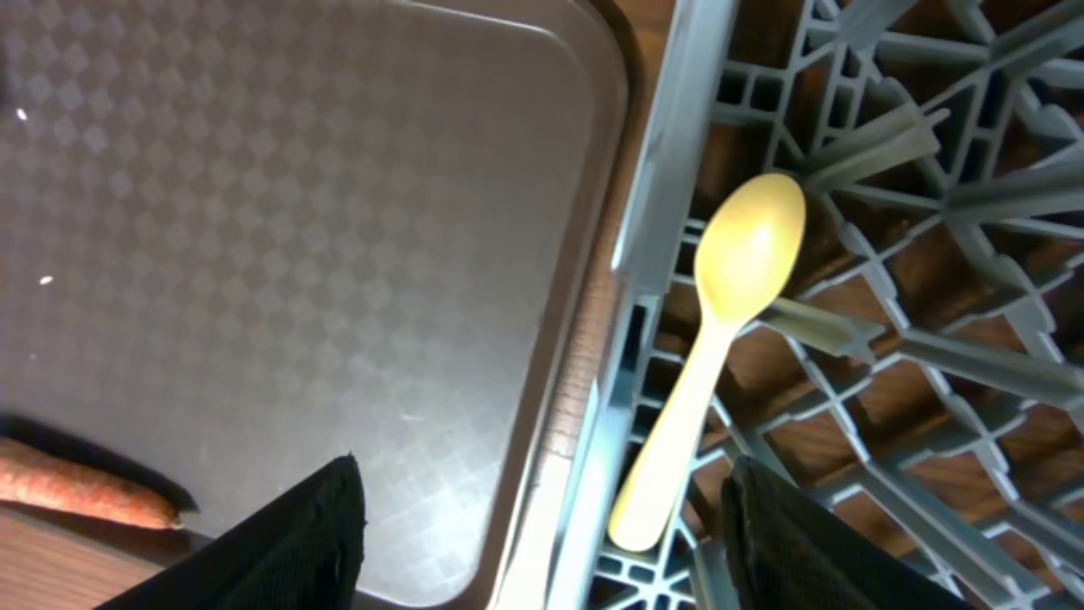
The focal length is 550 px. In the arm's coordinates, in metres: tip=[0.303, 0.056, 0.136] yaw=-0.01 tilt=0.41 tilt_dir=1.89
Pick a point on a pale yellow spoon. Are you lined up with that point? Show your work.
Pale yellow spoon: pixel (747, 253)
Going straight down, the gripper lands at: (585, 368)
Offset right in the picture ≈ 0.058 m
Offset up in the picture ≈ 0.048 m
Picture right, in the arm's axes = (cos(yaw), sin(yaw)) = (cos(-0.01), sin(-0.01)) = (1.000, -0.010)
Picture up, in the arm's axes = (-sin(yaw), cos(yaw)) = (0.010, 1.000)
Move = offset right × picture right + offset up × picture up = 0.058 × (1.000, -0.010) + 0.048 × (0.010, 1.000) = (0.058, 0.047) m
New position = tip + move = (0.303, 0.056) + (0.058, 0.047) = (0.361, 0.103) m
Distance to move = √(0.058² + 0.047²) = 0.075 m
Lined up (within 0.02 m)? 0.075 ≥ 0.02, so no
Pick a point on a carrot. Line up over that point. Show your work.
Carrot: pixel (46, 482)
Going straight down, the gripper lands at: (585, 368)
Offset right in the picture ≈ -0.257 m
Offset up in the picture ≈ -0.061 m
Picture right, in the arm's axes = (cos(yaw), sin(yaw)) = (cos(-0.01), sin(-0.01)) = (1.000, -0.010)
Picture up, in the arm's axes = (-sin(yaw), cos(yaw)) = (0.010, 1.000)
Move = offset right × picture right + offset up × picture up = -0.257 × (1.000, -0.010) + (-0.061) × (0.010, 1.000) = (-0.258, -0.058) m
New position = tip + move = (0.303, 0.056) + (-0.258, -0.058) = (0.045, -0.002) m
Distance to move = √((-0.258)² + (-0.058)²) = 0.264 m
Lined up before the move (within 0.02 m)? 0.264 ≥ 0.02, so no
